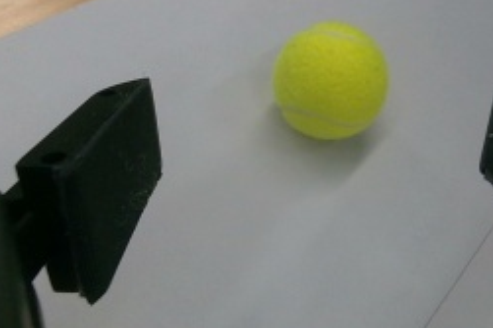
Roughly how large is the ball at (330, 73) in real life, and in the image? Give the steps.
True span ≈ 6.4 cm
Endpoints: (330, 22), (330, 140)
Apparent span = 140 − 22 = 118 px
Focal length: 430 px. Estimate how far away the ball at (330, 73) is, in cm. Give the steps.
Distance = focal length × true span ÷ apparent span = 430 × 6.4 ÷ 118 = 23.3 cm
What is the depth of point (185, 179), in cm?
23.5
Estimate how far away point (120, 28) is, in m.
0.295
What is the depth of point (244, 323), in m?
0.196
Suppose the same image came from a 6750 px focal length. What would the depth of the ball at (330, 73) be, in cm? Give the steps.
Distance = focal length × true span ÷ apparent span = 6750 × 6.4 ÷ 118 = 366.1 cm
